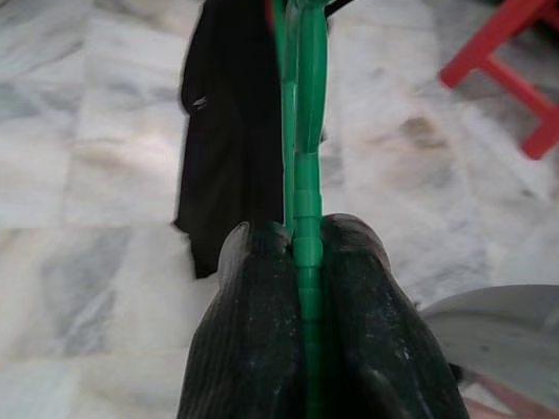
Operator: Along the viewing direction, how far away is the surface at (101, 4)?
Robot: 102.7 centimeters.
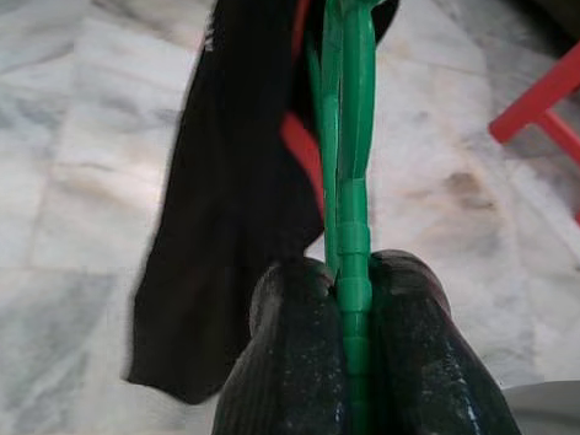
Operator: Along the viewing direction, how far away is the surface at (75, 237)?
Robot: 80.8 centimeters.
